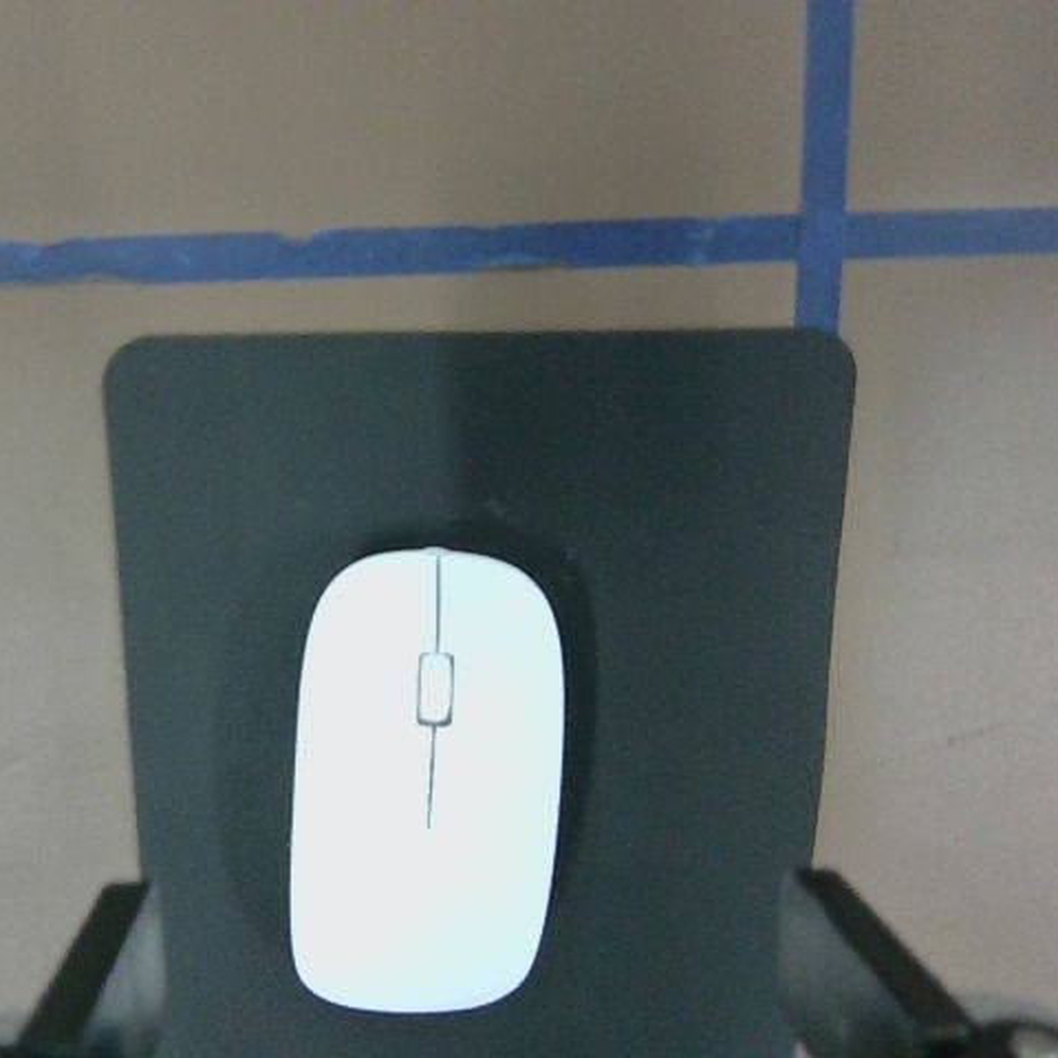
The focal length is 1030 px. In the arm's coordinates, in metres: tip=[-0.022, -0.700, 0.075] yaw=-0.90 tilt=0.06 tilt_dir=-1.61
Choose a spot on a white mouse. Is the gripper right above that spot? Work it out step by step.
White mouse: pixel (430, 728)
Going straight down, the gripper lands at: (431, 759)
Offset right in the image: about 0.000 m
Offset up in the image: about 0.008 m
Image right, in the arm's axes = (cos(yaw), sin(yaw)) = (cos(-0.90), sin(-0.90)) = (0.622, -0.783)
Image up, in the arm's axes = (-sin(yaw), cos(yaw)) = (0.783, 0.622)
Move = offset right * image right + offset up * image up = 0.000 * (0.622, -0.783) + 0.008 * (0.783, 0.622) = (0.006, 0.005) m
New position = tip + move = (-0.022, -0.700) + (0.006, 0.005) = (-0.016, -0.695) m
Length of the move = sqrt(0.006^2 + 0.005^2) = 0.008 m
Lined up (within 0.02 m)? 0.008 < 0.02, so yes
